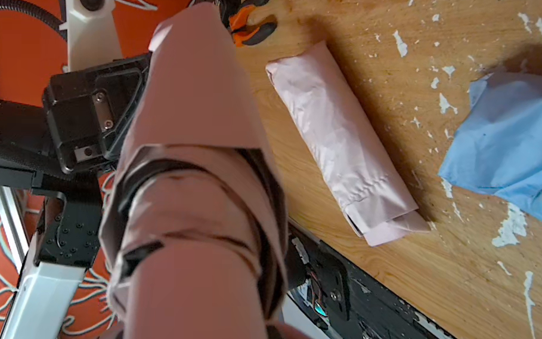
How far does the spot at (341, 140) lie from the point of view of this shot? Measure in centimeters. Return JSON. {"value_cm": 36.5}
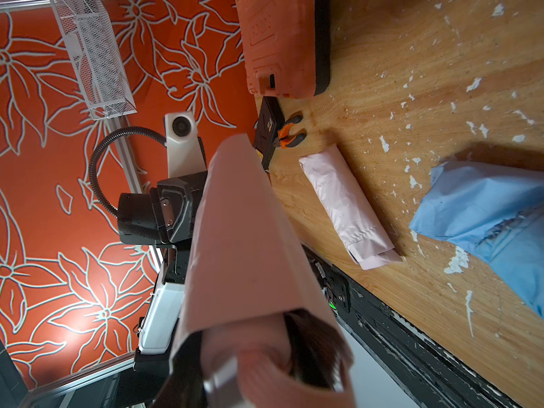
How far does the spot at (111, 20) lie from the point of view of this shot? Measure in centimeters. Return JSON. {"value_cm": 57.8}
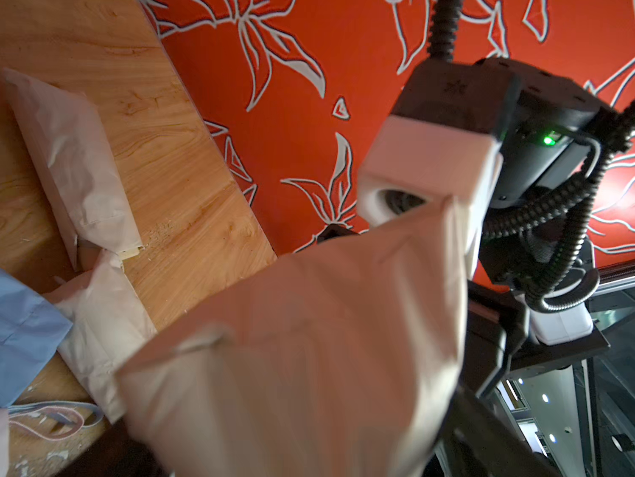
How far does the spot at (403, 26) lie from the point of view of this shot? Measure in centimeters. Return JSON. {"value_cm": 51.7}
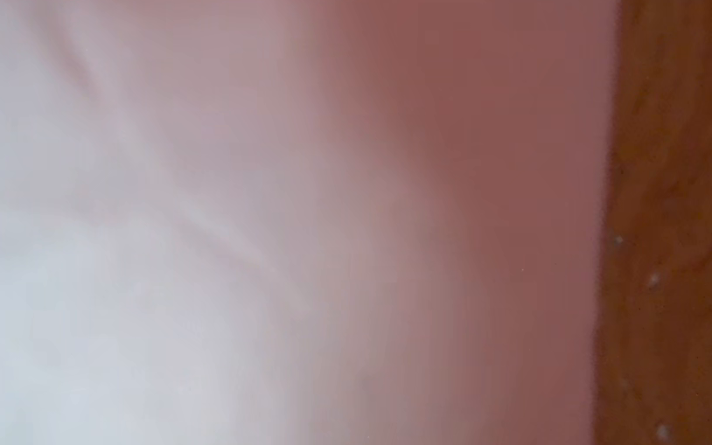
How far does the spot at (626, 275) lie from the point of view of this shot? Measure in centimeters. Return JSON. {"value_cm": 9.5}
